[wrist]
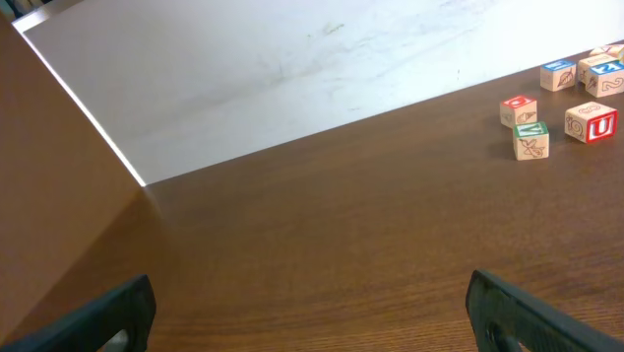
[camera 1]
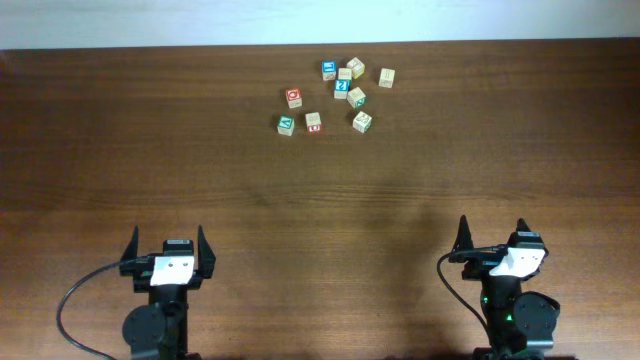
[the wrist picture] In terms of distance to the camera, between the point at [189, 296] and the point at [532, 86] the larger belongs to the point at [532, 86].
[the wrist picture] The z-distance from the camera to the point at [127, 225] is 23.6 inches.
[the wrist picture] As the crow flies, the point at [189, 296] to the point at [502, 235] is 13.3 inches.
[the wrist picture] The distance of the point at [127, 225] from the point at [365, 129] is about 18.8 inches.
